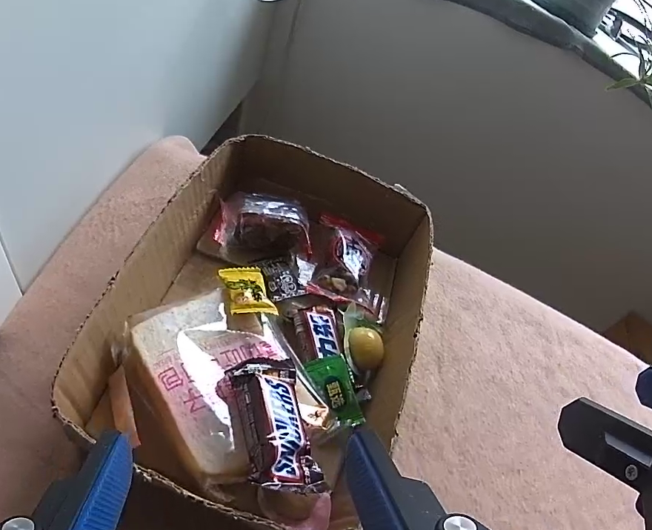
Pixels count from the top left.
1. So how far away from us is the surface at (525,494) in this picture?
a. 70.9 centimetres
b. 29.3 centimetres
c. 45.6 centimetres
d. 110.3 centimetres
b
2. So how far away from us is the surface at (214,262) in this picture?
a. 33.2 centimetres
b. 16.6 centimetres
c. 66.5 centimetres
a
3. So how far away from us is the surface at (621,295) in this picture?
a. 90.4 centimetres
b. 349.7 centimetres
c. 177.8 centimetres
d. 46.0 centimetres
a
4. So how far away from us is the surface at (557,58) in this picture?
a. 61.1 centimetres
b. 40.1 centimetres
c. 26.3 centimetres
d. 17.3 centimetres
a
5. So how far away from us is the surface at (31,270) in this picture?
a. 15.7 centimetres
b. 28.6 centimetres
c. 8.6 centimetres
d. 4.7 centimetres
b
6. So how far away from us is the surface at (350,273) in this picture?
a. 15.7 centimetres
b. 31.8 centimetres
b
